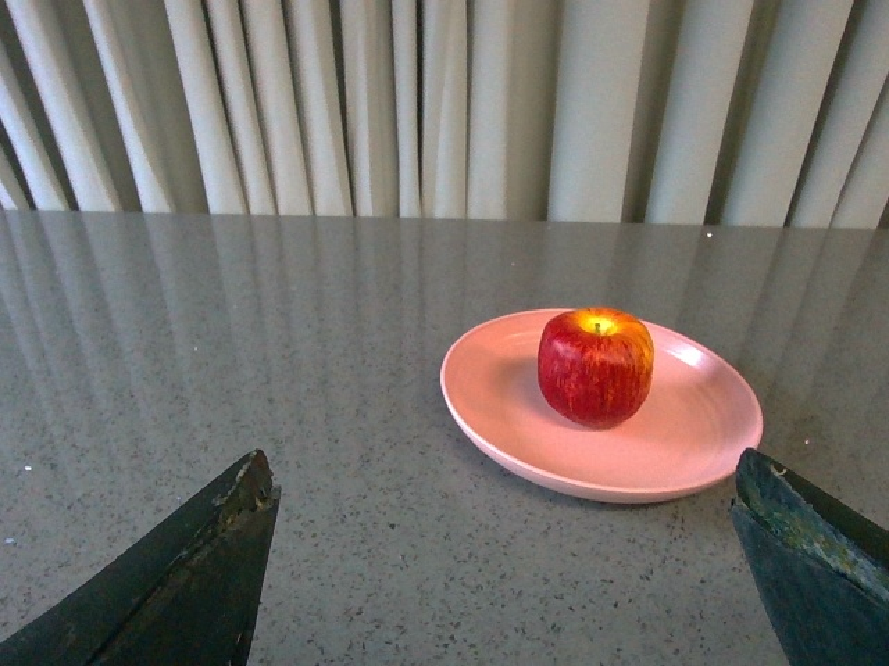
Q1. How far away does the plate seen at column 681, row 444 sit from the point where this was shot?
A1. Roughly 0.333 m

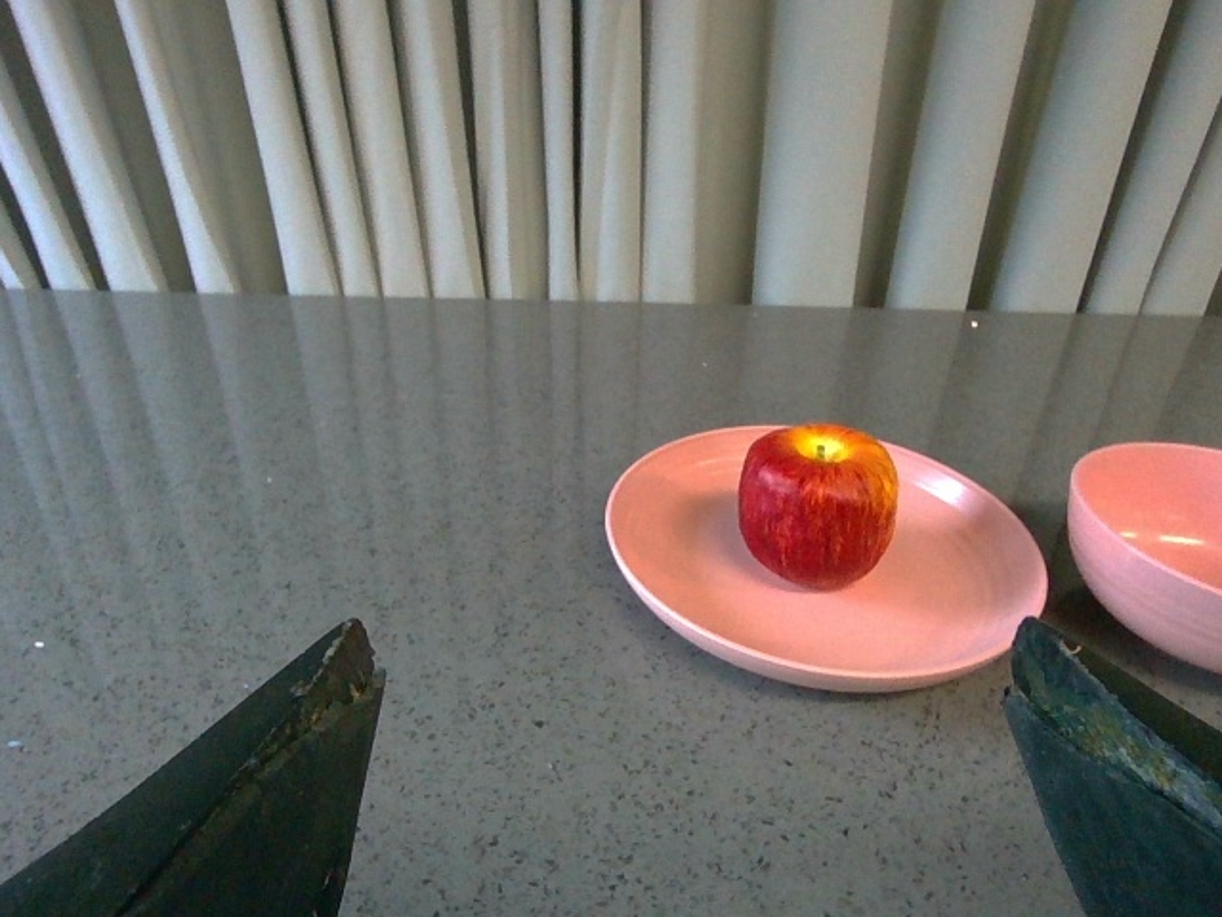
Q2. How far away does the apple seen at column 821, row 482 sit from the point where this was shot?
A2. Roughly 0.312 m

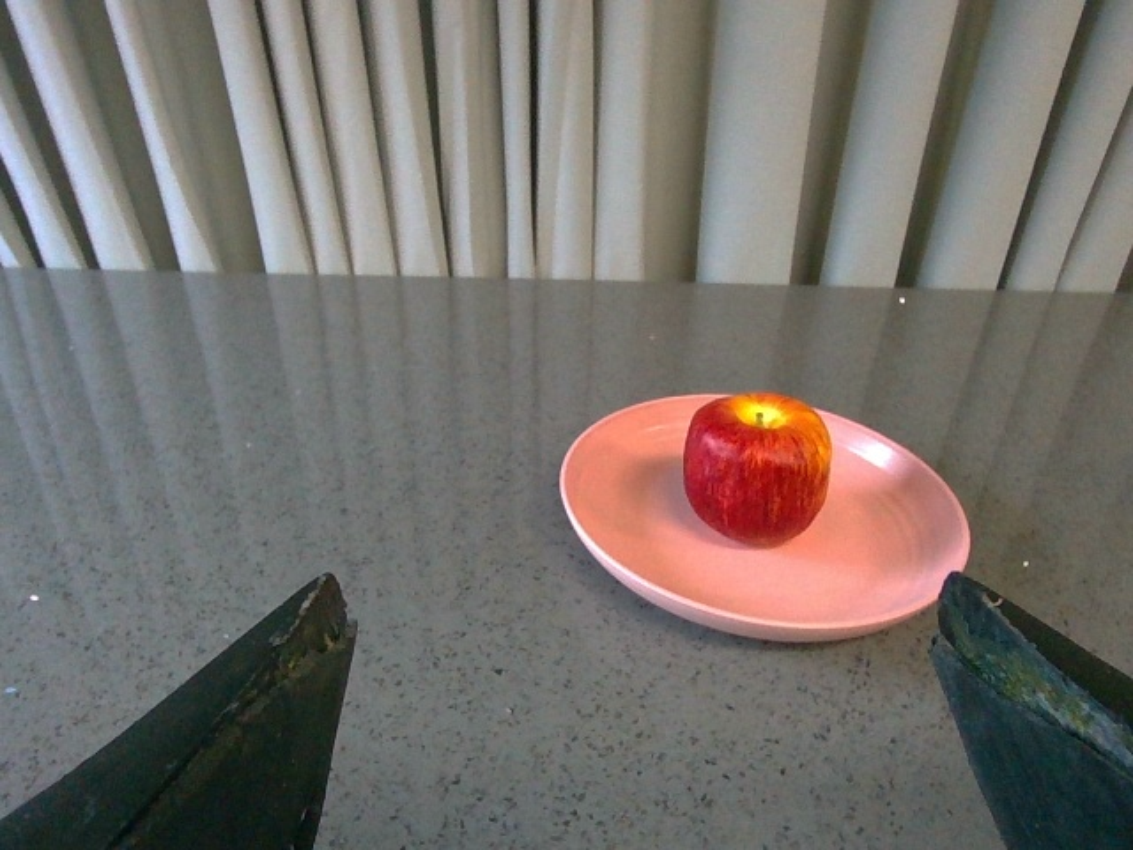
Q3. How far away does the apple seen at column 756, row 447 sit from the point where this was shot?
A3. Roughly 0.311 m

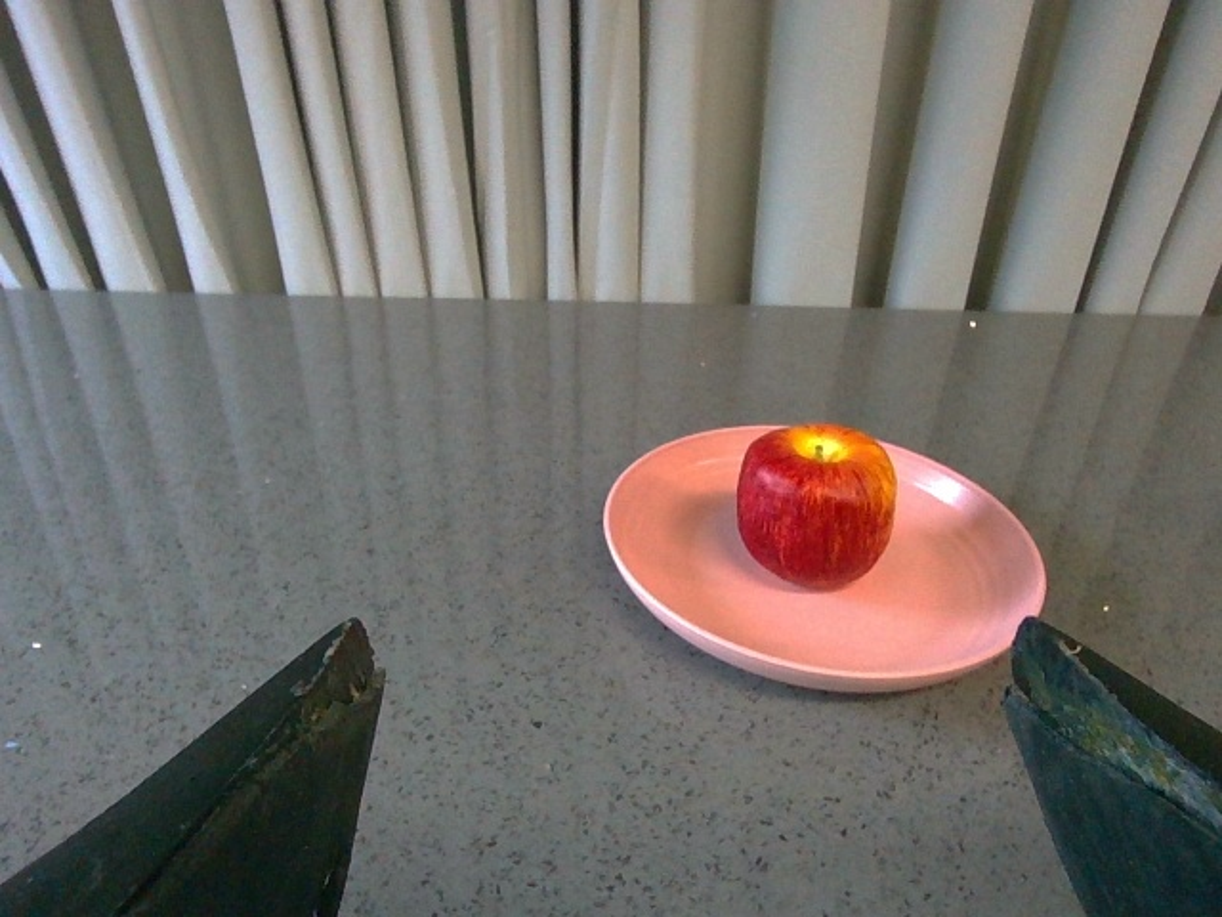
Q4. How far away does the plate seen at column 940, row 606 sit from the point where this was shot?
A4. Roughly 0.336 m

